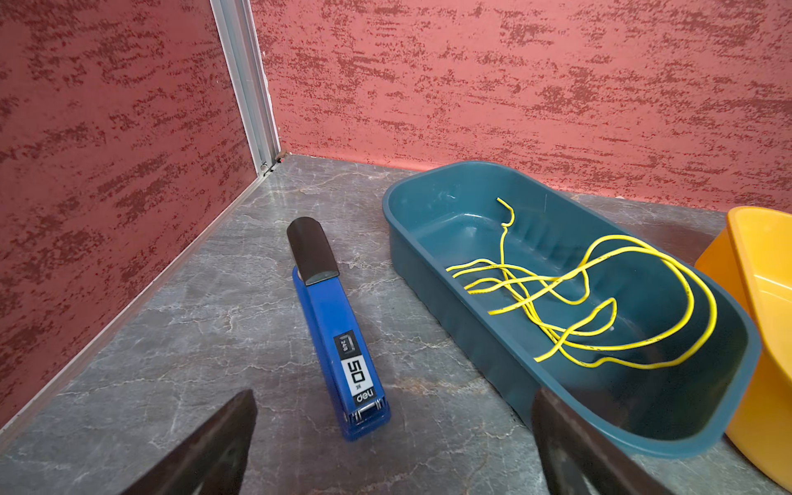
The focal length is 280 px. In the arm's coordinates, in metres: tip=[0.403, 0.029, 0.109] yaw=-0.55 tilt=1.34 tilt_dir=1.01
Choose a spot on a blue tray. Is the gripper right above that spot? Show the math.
Blue tray: at (664, 411)
Going straight down, the gripper lands at: (380, 485)
Error right in the picture ≈ 0.173 m
Error up in the picture ≈ 0.028 m
Picture right, in the arm's axes = (cos(yaw), sin(yaw)) = (cos(-0.55), sin(-0.55)) = (0.853, -0.523)
Picture up, in the arm's axes = (-sin(yaw), cos(yaw)) = (0.523, 0.853)
Move = error right · picture right + error up · picture up = 0.173 · (0.853, -0.523) + 0.028 · (0.523, 0.853) = (0.162, -0.067) m
New position = tip + move = (0.403, 0.029) + (0.162, -0.067) = (0.565, -0.038) m
Distance to move = √(0.162² + (-0.067)²) = 0.175 m
Lined up (within 0.02 m)? 0.175 ≥ 0.02, so no
